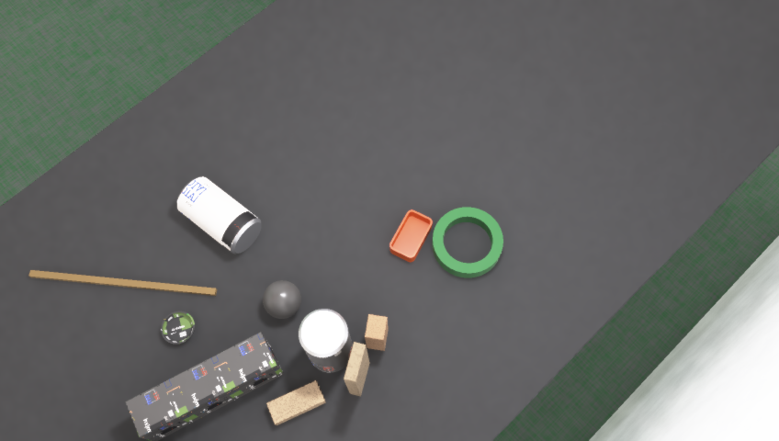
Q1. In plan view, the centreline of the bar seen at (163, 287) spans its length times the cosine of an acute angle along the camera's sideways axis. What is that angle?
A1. 6°.

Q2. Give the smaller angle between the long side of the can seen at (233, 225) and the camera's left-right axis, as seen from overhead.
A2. 38°.

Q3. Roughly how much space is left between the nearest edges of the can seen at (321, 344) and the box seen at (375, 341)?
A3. 2.0 cm.

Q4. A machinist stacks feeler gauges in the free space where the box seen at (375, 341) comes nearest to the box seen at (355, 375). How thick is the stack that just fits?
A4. 2.0 cm.

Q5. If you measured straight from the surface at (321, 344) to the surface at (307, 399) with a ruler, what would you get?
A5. 12.0 cm.

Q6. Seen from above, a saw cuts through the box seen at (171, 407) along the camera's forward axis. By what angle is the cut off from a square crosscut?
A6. 28°.

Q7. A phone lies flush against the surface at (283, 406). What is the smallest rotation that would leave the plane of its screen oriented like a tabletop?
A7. 0°.

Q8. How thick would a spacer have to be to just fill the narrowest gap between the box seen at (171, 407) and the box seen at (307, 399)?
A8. 2.9 cm.

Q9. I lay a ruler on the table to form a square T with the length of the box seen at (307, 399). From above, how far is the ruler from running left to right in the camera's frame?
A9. 68°.

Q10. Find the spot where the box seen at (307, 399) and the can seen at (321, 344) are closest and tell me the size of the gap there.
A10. 1.7 cm.

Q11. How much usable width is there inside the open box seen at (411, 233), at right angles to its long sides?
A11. 3.7 cm.

